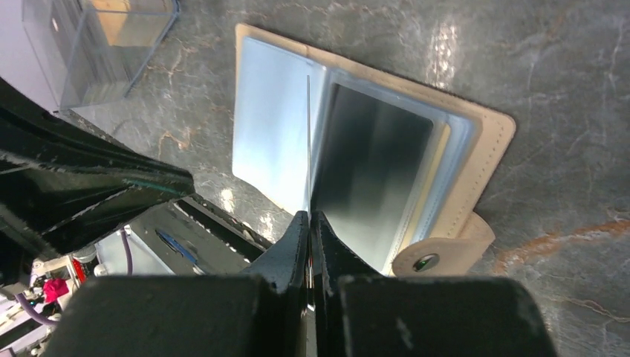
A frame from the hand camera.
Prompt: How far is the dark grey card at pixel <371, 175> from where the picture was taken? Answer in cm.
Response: 15.6

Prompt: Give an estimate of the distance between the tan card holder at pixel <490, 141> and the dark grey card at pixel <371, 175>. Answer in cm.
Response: 5.4

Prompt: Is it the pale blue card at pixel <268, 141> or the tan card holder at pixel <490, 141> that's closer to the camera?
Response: tan card holder

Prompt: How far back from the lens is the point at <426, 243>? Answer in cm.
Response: 11.9

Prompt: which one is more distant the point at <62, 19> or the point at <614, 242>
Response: point at <62, 19>

